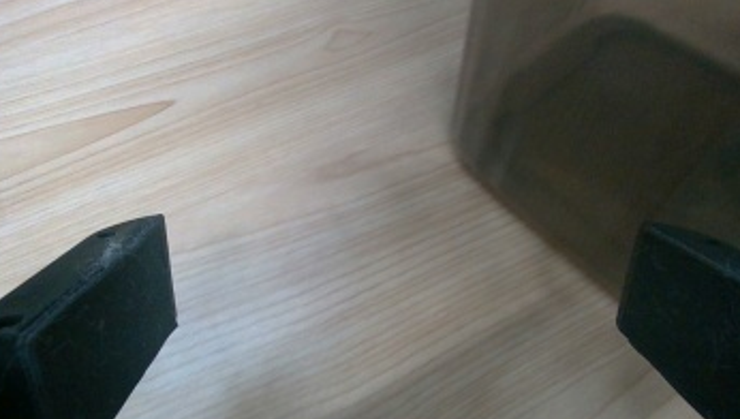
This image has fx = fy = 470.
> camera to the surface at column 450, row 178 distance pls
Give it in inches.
Maybe 6.3 in.
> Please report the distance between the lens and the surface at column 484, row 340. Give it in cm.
Roughly 13.3 cm from the viewpoint.
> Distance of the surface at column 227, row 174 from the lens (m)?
Roughly 0.156 m.
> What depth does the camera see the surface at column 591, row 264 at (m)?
0.145 m, roughly.
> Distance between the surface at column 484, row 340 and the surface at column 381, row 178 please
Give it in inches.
approx 2.4 in
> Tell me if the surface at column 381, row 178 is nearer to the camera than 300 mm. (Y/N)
Y
